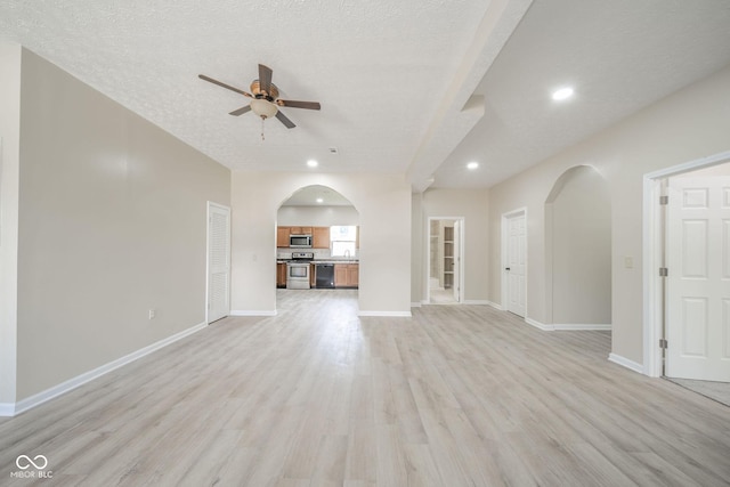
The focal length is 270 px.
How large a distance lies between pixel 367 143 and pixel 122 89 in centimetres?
255

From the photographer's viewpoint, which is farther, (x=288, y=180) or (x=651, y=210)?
(x=288, y=180)

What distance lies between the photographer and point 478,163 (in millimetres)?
4480

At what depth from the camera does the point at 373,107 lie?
8.98ft

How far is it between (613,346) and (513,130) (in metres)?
2.76

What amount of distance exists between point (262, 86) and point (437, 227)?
25.7 ft

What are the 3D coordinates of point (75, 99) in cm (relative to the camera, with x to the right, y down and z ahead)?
(-252, -125, 236)

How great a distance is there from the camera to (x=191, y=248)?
12.7ft

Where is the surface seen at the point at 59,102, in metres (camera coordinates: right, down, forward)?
(-2.53, -1.17, 2.24)

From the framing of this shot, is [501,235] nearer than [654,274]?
No

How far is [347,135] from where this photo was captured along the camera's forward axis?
133 inches

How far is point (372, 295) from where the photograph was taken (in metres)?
5.07

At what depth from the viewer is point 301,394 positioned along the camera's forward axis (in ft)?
7.55

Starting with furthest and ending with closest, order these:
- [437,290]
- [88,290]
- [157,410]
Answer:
[437,290] → [88,290] → [157,410]

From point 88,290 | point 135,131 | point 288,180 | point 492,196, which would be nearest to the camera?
point 88,290

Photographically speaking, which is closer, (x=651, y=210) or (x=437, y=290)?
(x=651, y=210)

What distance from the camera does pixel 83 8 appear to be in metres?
1.69

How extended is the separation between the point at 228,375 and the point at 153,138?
285 cm

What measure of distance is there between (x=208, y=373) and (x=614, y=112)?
4913mm

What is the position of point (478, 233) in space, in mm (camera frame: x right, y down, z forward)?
(2656, -240, 6316)

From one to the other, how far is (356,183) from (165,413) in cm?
410

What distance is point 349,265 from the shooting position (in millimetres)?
8594

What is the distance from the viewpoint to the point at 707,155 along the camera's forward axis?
2227mm
